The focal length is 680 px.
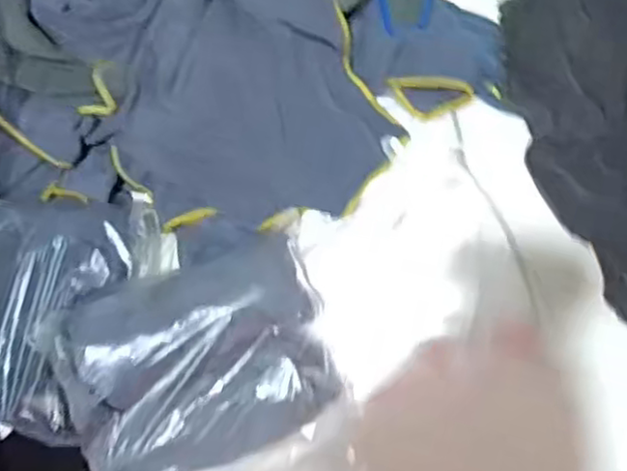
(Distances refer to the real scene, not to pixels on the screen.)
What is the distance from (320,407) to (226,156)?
0.690 feet

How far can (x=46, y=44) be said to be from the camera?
59.1cm

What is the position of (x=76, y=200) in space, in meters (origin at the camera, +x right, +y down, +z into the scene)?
(-0.194, -0.030, 0.628)

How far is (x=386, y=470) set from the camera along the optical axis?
0.508 metres

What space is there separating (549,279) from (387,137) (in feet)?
0.588

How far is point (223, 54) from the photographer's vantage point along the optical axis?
0.545 m

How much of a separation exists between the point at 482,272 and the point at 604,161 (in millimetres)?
137

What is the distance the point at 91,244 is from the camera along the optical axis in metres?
0.559

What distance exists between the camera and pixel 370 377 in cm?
55.9

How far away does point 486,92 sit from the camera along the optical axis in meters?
0.574

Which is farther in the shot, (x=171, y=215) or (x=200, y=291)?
(x=171, y=215)

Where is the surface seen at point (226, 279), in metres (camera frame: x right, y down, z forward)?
(-0.061, 0.032, 0.530)

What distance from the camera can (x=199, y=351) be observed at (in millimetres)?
511

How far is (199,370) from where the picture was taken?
1.681 ft

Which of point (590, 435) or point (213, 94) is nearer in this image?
point (590, 435)

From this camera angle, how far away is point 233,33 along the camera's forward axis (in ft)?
1.773

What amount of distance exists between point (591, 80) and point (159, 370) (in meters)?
0.400

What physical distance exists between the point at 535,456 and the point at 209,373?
25.3 centimetres

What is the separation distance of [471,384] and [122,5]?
15.25 inches

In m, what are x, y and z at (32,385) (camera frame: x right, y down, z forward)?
(-0.196, 0.108, 0.540)
